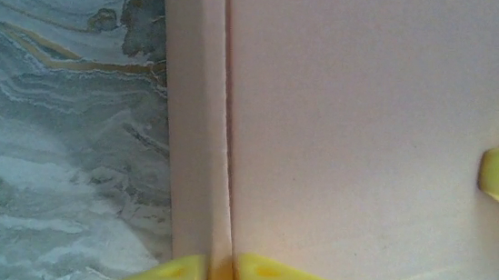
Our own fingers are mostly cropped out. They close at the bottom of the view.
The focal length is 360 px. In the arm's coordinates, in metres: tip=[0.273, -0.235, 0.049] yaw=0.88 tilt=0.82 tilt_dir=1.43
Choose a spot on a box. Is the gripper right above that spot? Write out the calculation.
Box: at (334, 71)
Spot straight below the gripper: (217, 273)
Error right in the image: about 0.029 m
Error up in the image: about 0.053 m
Image right, in the arm's axes = (cos(yaw), sin(yaw)) = (cos(0.88), sin(0.88)) = (0.637, 0.771)
Image up, in the arm's axes = (-sin(yaw), cos(yaw)) = (-0.771, 0.637)
Move = error right * image right + error up * image up = 0.029 * (0.637, 0.771) + 0.053 * (-0.771, 0.637) = (-0.022, 0.056) m
New position = tip + move = (0.273, -0.235) + (-0.022, 0.056) = (0.251, -0.179) m
Length of the move = sqrt((-0.022)^2 + 0.056^2) = 0.060 m
Lined up (within 0.02 m)? 0.060 >= 0.02, so no
